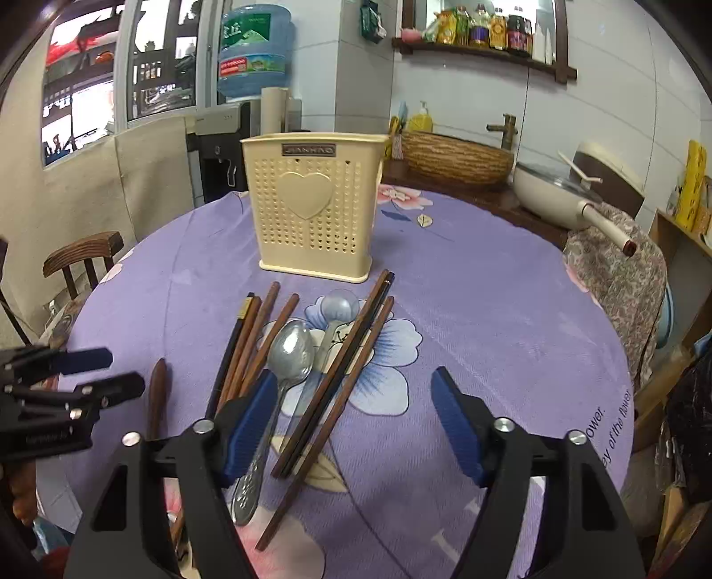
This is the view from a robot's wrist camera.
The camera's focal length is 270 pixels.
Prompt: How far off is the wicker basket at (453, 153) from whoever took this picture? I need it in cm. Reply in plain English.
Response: The range from the camera to the wicker basket at (453, 153) is 64.2 centimetres.

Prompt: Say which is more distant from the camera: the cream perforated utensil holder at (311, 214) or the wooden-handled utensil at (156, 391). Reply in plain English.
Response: Of the cream perforated utensil holder at (311, 214) and the wooden-handled utensil at (156, 391), the one sitting further away is the cream perforated utensil holder.

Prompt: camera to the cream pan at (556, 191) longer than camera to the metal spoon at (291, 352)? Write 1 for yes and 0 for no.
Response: 1

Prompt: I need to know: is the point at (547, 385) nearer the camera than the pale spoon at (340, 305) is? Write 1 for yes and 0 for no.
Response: 1

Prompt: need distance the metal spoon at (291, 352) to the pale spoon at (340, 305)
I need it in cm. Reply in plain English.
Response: Measured in 3D, the distance from the metal spoon at (291, 352) to the pale spoon at (340, 305) is 8.3 centimetres.

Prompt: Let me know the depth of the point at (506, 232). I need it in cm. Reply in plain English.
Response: The point at (506, 232) appears at a camera distance of 44.8 centimetres.

